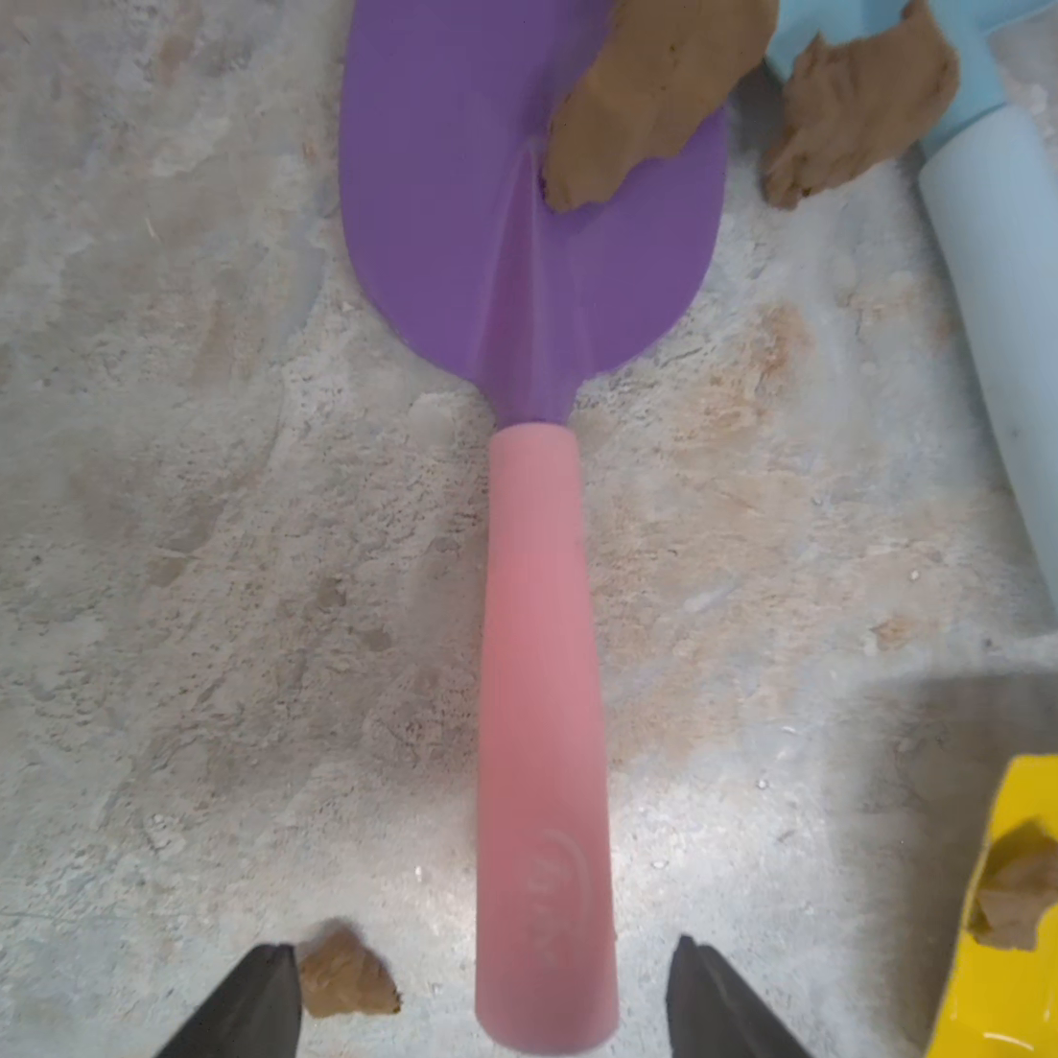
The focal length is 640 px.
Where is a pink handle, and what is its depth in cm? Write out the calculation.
Position in the image: (544, 698)
Endpoints: (479, 740), (604, 740)
Size in pixels = 604 - 479 = 125 px
Actual size: about 2.1 cm
Depth = focal length * actual size / size in pixels = 640 * 2.1 / 125 = 10.8 cm
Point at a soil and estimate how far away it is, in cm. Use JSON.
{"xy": [647, 89], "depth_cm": 10.9}
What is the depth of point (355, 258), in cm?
12.3
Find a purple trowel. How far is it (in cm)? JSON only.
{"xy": [458, 199], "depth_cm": 12.2}
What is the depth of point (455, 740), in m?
0.136
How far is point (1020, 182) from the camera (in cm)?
11.3
